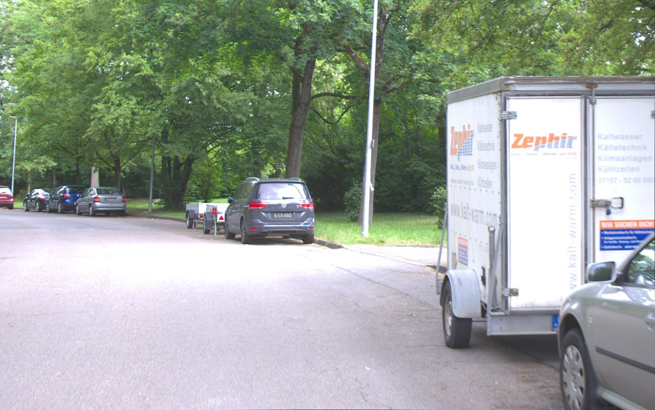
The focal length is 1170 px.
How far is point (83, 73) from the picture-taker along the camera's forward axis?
5740 cm

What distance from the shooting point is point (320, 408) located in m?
7.90

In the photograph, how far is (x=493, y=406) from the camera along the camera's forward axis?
798 cm

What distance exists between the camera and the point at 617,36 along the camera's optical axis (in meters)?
18.2

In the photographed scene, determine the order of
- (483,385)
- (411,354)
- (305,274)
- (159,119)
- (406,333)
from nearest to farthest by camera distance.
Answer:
1. (483,385)
2. (411,354)
3. (406,333)
4. (305,274)
5. (159,119)

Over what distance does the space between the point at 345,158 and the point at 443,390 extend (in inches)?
2020

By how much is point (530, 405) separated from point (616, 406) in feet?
4.92

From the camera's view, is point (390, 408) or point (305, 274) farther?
point (305, 274)

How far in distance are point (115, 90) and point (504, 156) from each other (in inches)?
1775

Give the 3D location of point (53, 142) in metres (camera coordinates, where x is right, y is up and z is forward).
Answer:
(-16.57, 3.54, 71.34)

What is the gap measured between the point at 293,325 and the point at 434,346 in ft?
6.09

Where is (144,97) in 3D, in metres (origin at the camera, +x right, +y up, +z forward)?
(-8.13, 4.58, 52.42)

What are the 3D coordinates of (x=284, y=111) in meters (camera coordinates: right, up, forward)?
(-1.88, 4.07, 53.73)

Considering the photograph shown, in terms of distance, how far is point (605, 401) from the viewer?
6.80 metres

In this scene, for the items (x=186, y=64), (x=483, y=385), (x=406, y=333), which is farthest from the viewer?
(x=186, y=64)

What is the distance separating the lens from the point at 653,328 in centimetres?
603

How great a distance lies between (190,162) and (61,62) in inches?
314

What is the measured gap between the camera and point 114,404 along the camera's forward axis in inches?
312

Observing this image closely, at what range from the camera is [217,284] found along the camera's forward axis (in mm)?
16270

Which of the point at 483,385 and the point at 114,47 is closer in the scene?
the point at 483,385

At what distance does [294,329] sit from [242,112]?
40.6 meters

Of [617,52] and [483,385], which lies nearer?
[483,385]

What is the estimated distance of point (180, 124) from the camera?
52.6 meters
